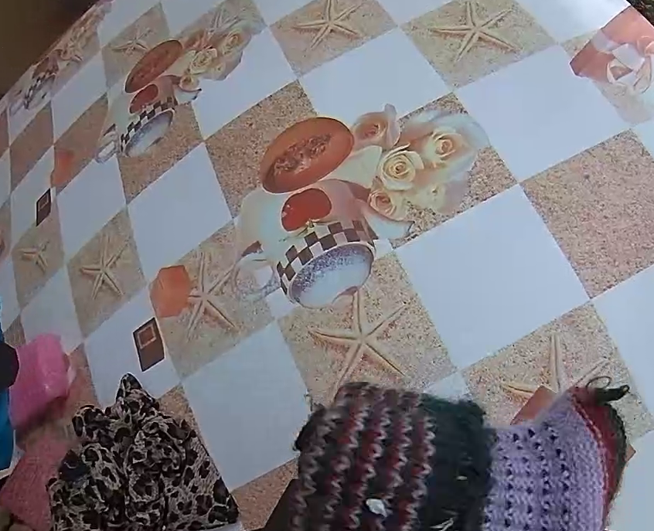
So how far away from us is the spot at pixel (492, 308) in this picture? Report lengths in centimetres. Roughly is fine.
Approx. 20 cm.

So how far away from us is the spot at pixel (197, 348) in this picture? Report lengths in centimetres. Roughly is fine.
Approx. 25 cm.

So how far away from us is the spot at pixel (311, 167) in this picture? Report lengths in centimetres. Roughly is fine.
Approx. 25 cm.

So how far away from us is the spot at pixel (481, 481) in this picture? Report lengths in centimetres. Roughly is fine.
Approx. 7 cm.

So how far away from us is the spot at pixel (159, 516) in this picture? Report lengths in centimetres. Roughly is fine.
Approx. 20 cm.

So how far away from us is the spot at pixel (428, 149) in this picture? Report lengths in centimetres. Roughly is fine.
Approx. 23 cm.

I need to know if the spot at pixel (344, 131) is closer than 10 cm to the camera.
No.

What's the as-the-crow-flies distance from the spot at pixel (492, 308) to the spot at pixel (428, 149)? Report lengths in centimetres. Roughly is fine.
Approx. 8 cm.

